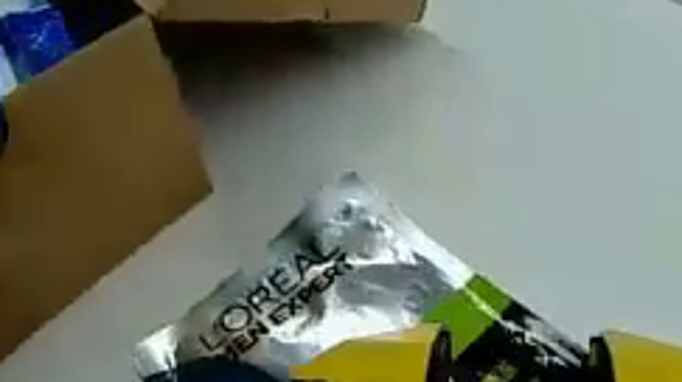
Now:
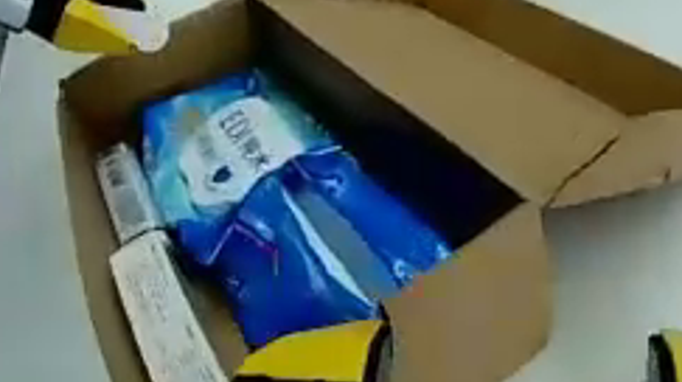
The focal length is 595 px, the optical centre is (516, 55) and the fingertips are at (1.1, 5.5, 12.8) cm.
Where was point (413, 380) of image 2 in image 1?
[37, 205]
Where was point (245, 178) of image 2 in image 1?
out of view
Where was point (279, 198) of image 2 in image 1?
out of view
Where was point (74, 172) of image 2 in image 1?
out of view
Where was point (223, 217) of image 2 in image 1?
out of view
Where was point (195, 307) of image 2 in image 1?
out of view
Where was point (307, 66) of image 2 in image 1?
out of view
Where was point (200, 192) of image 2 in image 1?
out of view
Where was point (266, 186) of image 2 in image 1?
out of view
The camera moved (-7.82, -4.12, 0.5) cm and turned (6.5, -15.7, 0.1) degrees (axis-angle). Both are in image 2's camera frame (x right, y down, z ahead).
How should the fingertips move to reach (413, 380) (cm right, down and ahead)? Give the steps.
In image 1: (37, 205)
Lens distortion: too large to triangulate
Depth by eye ≈ 17.8 cm
Right of the camera ≈ -3.5 cm
Down from the camera ≈ 11.0 cm
Offset = (right, down, depth) − fingertips = (-3.5, 11.0, 17.8) − (1.1, 5.5, 12.8) = (-4.6, 5.5, 5.0) cm
If I closed now, would that point be between the fingertips? no
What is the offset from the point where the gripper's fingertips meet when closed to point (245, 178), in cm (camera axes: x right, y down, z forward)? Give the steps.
In image 1: out of view, so can't triangulate
Depth by eye ≈ 30.1 cm
Right of the camera ≈ -15.0 cm
Down from the camera ≈ 6.8 cm
Offset = (right, down, depth) − fingertips = (-15.0, 6.8, 30.1) − (1.1, 5.5, 12.8) = (-16.1, 1.3, 17.3) cm
If I closed now, would that point be between the fingertips? no
